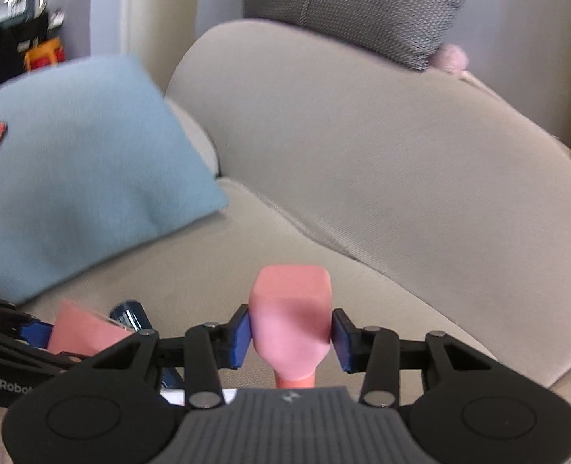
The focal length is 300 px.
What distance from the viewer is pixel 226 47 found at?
44.9cm

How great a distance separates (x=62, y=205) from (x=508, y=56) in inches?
24.19

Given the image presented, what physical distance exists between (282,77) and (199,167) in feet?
0.585

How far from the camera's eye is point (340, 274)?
1.232 ft

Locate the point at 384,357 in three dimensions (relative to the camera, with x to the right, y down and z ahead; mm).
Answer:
(27, 35, 74)

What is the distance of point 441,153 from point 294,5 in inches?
12.90

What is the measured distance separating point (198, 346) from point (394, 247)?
0.332 meters

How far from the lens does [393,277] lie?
1.243 feet

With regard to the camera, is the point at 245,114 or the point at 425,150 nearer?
the point at 425,150

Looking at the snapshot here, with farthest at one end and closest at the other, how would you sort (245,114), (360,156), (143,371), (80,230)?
(245,114) > (360,156) > (80,230) > (143,371)

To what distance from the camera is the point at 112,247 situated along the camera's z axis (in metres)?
0.309

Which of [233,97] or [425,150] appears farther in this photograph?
[233,97]

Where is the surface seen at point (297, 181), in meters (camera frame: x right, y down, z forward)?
(0.017, -0.074, 0.431)

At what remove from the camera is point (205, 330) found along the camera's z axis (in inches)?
3.58

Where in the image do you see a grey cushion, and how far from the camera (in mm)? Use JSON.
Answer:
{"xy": [357, 11], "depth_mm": 309}

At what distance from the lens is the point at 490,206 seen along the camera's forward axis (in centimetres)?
27.8

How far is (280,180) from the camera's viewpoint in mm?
449

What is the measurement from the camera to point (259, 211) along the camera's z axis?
1.474 feet
